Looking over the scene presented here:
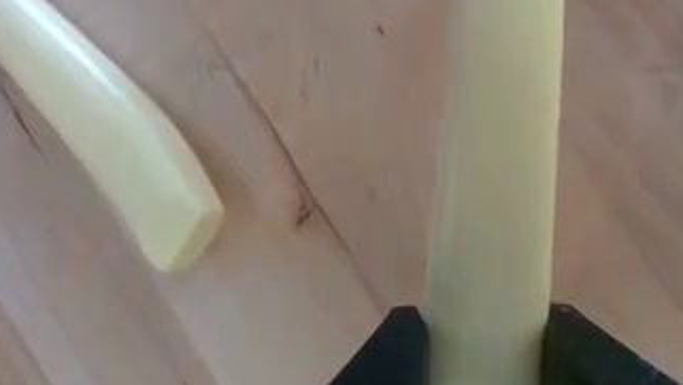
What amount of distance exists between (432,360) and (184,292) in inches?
2.79

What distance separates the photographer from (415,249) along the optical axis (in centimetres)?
12.8

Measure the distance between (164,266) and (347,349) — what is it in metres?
0.039

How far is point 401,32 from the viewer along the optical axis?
124 mm

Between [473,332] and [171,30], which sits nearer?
[473,332]

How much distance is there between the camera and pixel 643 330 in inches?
4.32

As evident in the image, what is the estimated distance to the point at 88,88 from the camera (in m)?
0.153

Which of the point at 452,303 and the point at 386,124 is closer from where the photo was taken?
the point at 452,303

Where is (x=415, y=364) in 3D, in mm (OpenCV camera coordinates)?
(9, 21, 82)

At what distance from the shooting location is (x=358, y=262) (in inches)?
5.25

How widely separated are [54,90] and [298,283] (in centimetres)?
6.7

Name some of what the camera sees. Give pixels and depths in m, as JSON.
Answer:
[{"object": "pale handle", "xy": [501, 81], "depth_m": 0.103}]

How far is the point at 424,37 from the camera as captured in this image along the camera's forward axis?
122 millimetres

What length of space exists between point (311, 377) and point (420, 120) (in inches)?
2.25

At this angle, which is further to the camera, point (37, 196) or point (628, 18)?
point (37, 196)

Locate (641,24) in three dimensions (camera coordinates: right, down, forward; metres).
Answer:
(0.047, -0.027, 0.105)

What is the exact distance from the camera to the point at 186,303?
15.4cm

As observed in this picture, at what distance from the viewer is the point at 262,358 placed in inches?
5.76
